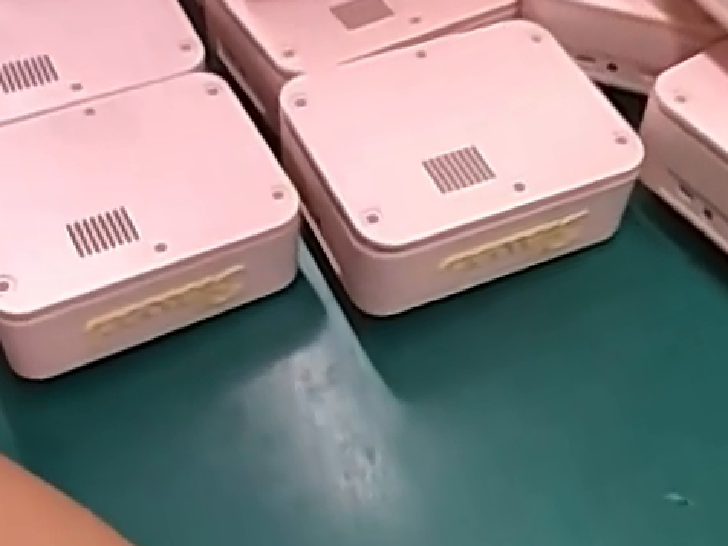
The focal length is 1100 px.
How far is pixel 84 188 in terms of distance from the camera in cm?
43.4

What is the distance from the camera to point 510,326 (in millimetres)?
468

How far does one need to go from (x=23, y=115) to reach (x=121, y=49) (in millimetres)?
52

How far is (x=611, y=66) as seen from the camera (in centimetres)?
49.5

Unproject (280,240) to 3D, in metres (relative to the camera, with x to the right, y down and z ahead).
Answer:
(-0.034, -0.013, 0.443)

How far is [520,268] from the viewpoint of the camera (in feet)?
1.49

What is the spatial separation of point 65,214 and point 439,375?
0.17m

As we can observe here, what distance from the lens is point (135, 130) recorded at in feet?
1.51

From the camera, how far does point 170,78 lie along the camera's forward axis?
18.85 inches

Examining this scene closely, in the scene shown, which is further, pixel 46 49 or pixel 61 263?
pixel 46 49

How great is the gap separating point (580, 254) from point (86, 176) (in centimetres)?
20.6

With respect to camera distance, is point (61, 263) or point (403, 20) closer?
point (61, 263)

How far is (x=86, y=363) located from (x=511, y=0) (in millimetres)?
244

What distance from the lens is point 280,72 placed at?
46.1 cm

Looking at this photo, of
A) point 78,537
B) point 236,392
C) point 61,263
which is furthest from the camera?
point 236,392

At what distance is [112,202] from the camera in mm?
430

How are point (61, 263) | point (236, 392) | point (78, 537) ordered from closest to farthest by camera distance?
point (78, 537), point (61, 263), point (236, 392)

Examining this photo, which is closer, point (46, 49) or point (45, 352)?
point (45, 352)

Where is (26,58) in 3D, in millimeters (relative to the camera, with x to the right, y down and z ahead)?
(-149, -95, 484)

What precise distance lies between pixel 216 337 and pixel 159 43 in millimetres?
135

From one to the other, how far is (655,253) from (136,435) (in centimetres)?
23.0

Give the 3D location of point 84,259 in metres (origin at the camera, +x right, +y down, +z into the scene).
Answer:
(-0.106, -0.005, 0.418)

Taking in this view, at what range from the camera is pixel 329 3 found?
1.593 feet
